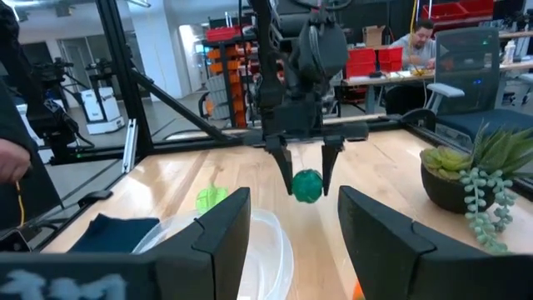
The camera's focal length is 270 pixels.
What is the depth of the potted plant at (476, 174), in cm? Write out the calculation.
Actual size ~ 13.9 cm
Opposite edges: (476, 134), (476, 238)
Size in pixels = 238 - 134 = 104 px
Distance from the camera = focal length * actual size / size in pixels = 270 * 13.9 / 104 = 36.1 cm
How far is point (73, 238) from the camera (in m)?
0.411
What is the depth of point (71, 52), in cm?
412.8
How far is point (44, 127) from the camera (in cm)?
69.0
